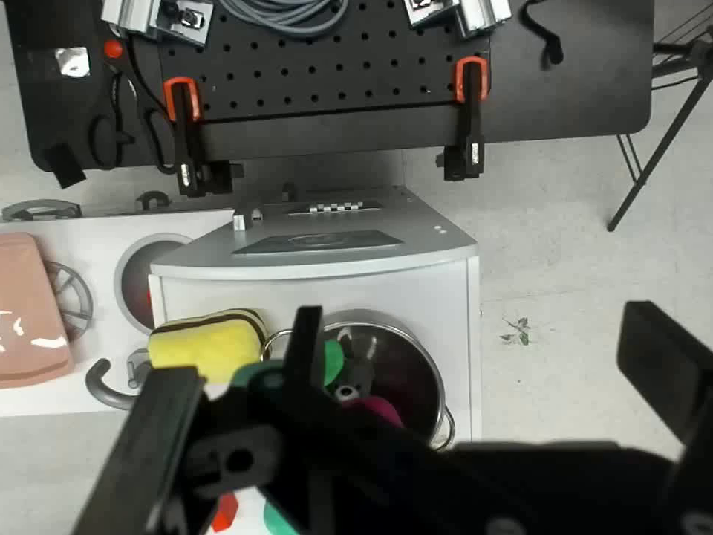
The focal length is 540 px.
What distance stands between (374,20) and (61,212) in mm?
625

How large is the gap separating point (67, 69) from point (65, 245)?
0.36 meters

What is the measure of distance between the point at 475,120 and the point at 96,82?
0.36 meters

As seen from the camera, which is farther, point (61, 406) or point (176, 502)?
point (61, 406)

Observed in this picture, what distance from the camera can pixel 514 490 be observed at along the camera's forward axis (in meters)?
0.08

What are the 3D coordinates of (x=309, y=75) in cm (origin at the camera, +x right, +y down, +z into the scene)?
(-4.3, -17.8, 50.7)

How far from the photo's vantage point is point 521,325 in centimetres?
125.0

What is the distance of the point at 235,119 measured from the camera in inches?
20.64

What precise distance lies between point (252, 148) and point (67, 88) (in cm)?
18.2

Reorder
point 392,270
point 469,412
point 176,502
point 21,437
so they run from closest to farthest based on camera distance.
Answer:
point 176,502
point 392,270
point 469,412
point 21,437

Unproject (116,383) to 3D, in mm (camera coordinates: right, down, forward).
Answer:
(-357, 174, 828)

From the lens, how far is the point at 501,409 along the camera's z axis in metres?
1.29

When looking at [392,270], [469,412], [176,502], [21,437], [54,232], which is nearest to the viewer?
[176,502]

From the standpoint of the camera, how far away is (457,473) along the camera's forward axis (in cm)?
7.8

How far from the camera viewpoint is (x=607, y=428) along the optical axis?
1.28m

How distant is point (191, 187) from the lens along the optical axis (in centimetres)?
50.2

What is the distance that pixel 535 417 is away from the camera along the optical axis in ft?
4.21

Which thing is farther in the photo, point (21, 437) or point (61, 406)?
point (21, 437)

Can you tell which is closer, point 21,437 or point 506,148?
point 506,148

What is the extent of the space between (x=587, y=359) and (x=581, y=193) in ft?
1.27

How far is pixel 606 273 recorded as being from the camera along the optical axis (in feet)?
4.00

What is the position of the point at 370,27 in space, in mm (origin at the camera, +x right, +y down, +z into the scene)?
(13, -218, 495)

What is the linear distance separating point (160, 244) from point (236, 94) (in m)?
0.38
